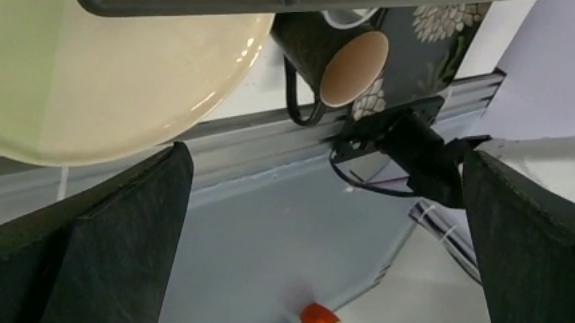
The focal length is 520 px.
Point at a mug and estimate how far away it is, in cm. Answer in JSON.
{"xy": [340, 62], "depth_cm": 37.3}
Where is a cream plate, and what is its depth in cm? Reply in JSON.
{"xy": [56, 84], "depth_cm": 30.8}
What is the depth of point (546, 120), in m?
0.84
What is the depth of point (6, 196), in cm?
33.9
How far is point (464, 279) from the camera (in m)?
1.07
